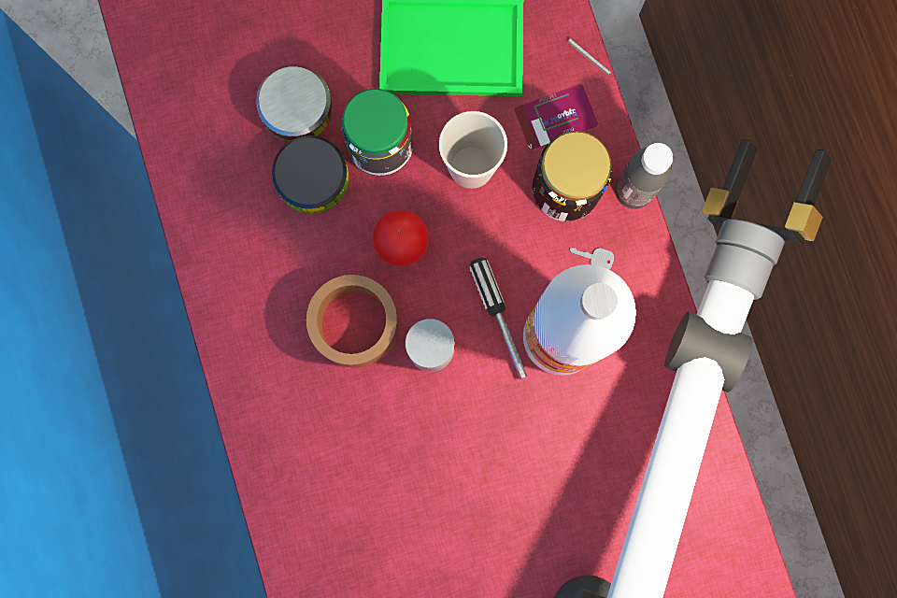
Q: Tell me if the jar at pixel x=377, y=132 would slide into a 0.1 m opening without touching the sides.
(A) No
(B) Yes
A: B
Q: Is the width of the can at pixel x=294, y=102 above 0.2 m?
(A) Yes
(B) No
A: B
